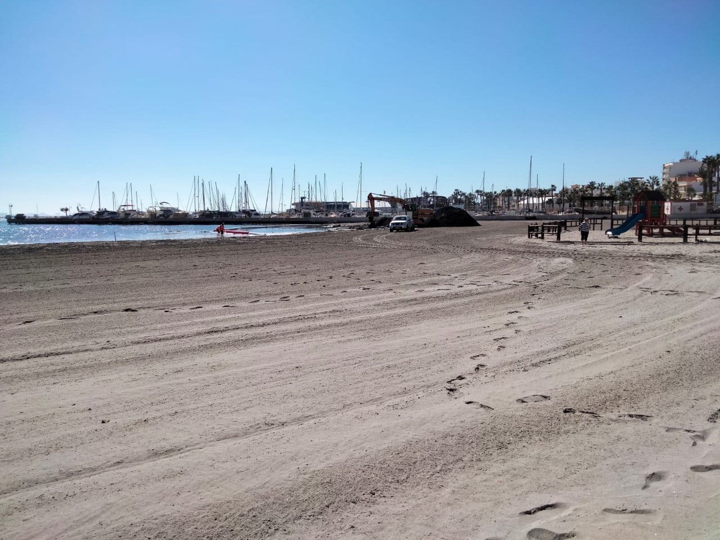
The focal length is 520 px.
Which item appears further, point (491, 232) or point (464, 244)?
point (491, 232)

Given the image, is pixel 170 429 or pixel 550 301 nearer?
pixel 170 429

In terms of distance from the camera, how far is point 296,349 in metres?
7.09

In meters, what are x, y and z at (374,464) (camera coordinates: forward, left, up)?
(3.95, -0.11, -1.47)

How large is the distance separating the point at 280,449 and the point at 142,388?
2.17m

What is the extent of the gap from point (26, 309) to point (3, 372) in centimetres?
465

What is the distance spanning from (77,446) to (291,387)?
2070 millimetres

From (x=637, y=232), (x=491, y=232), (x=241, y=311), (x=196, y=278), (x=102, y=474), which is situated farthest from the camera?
(x=491, y=232)

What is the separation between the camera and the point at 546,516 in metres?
3.30

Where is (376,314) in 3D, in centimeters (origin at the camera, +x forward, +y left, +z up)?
(948, -30, -80)

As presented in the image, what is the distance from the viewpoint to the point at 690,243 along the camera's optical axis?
24547 mm

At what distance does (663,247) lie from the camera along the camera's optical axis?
23016 millimetres

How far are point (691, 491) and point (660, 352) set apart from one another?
3619 millimetres

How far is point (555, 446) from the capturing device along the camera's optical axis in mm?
4203

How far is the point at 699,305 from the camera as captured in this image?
9.77 meters

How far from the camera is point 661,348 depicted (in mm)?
6957

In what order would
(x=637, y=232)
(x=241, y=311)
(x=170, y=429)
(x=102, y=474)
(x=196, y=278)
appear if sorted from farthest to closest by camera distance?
(x=637, y=232), (x=196, y=278), (x=241, y=311), (x=170, y=429), (x=102, y=474)

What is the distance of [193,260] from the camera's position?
21281 millimetres

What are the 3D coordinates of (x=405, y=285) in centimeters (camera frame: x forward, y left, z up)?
(1315, -115, -39)

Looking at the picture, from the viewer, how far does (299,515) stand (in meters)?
3.34

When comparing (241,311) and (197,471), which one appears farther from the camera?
(241,311)

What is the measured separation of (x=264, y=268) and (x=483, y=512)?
591 inches

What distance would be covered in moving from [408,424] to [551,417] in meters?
1.33
